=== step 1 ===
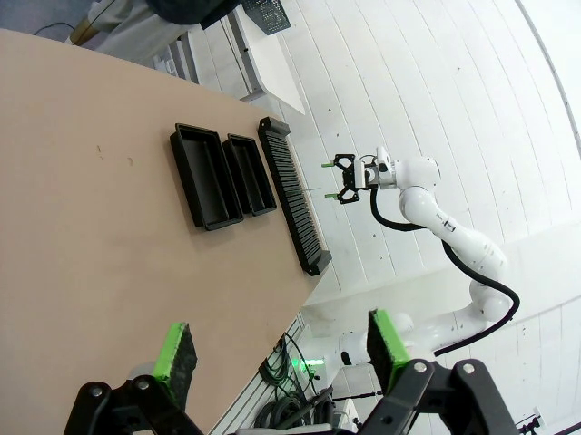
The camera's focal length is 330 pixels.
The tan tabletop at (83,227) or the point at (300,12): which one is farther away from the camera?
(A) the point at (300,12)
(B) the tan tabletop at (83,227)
A
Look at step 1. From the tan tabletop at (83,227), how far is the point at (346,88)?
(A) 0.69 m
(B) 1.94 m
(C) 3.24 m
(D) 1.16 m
B
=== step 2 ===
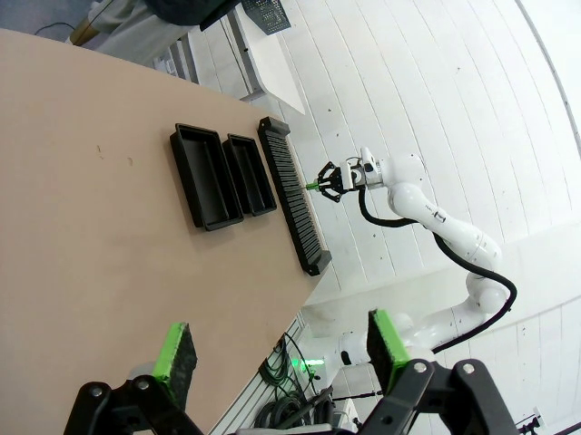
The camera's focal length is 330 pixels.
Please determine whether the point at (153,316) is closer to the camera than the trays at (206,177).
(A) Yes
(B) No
A
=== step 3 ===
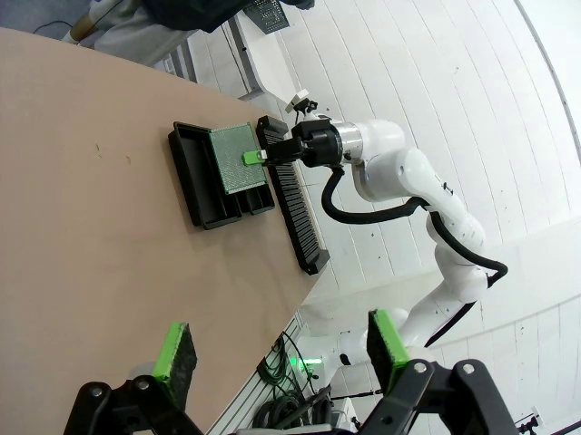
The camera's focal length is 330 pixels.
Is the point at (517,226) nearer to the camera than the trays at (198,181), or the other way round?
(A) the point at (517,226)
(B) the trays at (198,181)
B
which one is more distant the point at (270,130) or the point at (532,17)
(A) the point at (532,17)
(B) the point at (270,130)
A
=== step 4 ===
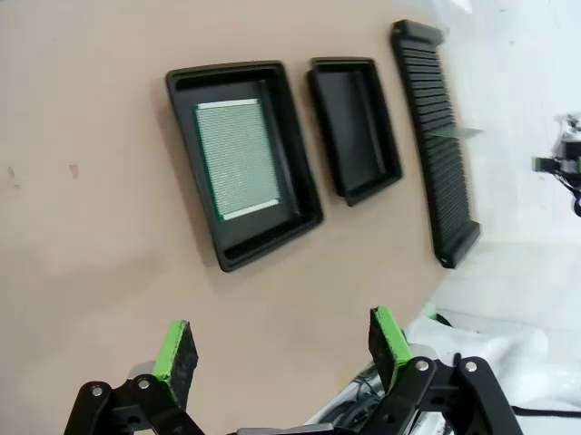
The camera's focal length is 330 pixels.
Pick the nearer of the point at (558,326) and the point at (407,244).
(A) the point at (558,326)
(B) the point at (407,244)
B
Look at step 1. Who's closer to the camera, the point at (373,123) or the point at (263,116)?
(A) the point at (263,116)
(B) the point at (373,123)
A
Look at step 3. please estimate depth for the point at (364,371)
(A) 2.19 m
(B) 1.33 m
A
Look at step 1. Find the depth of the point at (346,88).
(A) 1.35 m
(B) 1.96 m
B
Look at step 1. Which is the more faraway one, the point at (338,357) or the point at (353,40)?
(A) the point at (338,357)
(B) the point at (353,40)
B
